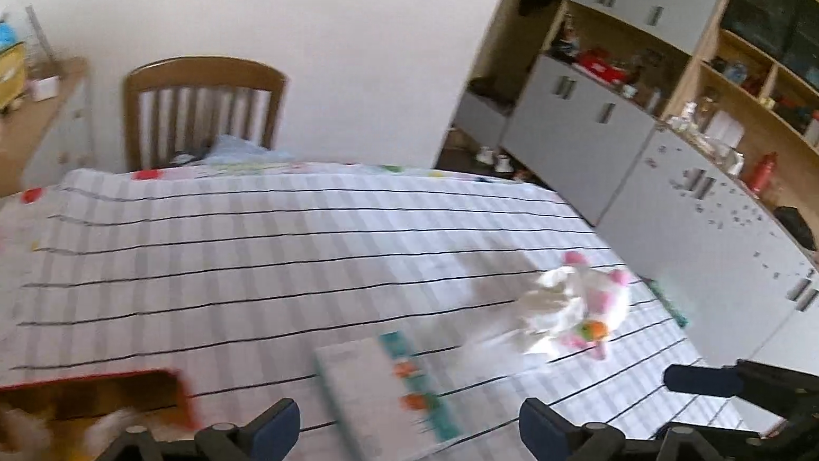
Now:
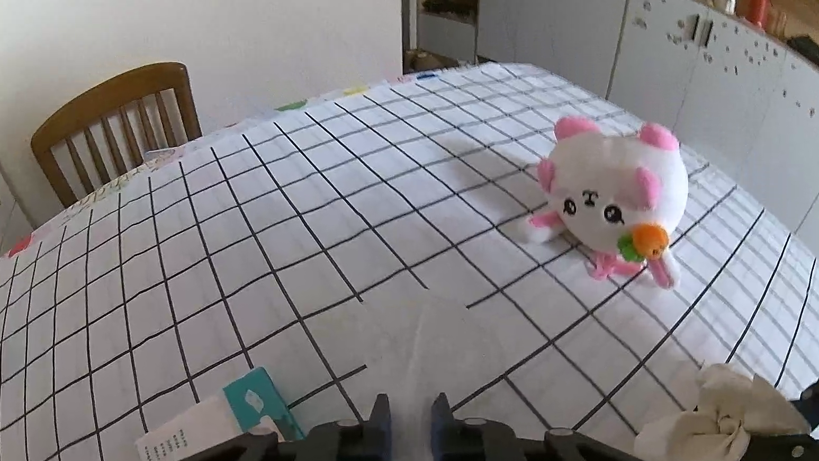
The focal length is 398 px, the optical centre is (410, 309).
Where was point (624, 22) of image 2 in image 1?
[638, 159]
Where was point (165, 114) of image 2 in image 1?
[251, 110]
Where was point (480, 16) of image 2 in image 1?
[516, 112]
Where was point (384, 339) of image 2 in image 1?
[453, 340]
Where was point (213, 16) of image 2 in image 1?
[317, 42]
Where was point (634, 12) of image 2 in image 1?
[649, 152]
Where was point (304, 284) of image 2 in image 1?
[409, 297]
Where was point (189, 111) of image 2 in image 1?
[273, 118]
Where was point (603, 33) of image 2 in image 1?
[616, 163]
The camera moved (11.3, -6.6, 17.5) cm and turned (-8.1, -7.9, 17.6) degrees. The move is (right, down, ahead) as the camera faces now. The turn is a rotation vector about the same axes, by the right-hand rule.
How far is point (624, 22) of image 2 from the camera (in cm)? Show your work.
Same point in image 1: (638, 159)
Lens distortion: too large to triangulate
Depth by eye ≈ 135.5 cm
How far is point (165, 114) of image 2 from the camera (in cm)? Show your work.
Same point in image 1: (251, 110)
Lens distortion: too large to triangulate
Depth by eye ≈ 73.1 cm
